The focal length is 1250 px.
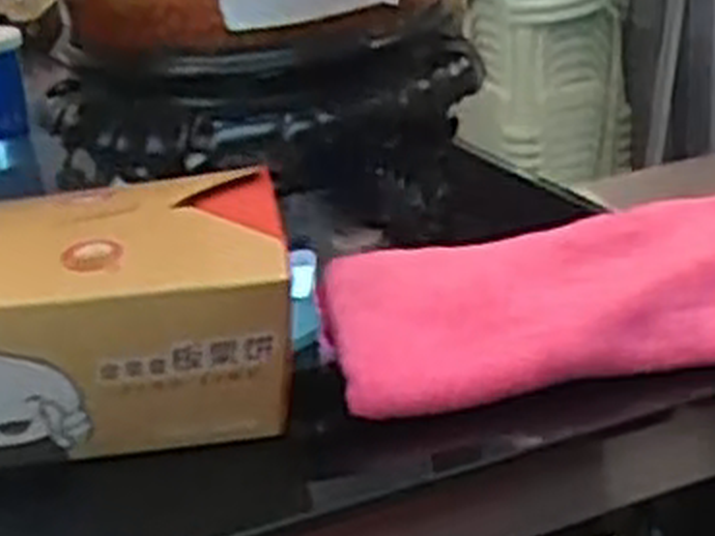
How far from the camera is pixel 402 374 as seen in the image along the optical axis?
1.412 feet

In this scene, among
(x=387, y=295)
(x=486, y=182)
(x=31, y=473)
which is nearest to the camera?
(x=31, y=473)

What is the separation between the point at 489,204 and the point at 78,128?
21.5cm

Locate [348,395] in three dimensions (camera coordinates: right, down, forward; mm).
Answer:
(-3, 44, 426)

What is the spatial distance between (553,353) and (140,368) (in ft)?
0.465

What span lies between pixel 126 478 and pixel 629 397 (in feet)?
0.571

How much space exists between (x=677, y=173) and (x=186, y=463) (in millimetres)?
358

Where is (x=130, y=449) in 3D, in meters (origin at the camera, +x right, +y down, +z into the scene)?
(-0.077, 0.061, 0.418)

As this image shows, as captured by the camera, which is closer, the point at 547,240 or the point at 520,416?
the point at 520,416

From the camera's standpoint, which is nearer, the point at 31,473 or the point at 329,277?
the point at 31,473

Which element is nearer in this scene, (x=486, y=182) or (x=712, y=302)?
(x=712, y=302)

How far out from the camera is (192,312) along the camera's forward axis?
15.88 inches

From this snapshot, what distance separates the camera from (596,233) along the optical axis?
496 millimetres

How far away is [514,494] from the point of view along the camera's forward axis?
426 millimetres

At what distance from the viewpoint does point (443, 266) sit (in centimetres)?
48.6

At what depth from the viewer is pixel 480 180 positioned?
64.3 centimetres

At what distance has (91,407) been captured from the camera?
406mm

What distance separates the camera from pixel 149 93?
533 mm

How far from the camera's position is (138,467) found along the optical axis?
420 mm

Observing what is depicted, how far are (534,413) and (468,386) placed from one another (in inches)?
0.94

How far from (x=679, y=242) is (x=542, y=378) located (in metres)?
0.087

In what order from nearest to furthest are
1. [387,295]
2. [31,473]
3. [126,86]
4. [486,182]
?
[31,473] → [387,295] → [126,86] → [486,182]

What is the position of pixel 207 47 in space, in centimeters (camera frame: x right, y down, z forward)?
(-6.2, -9.1, 51.4)
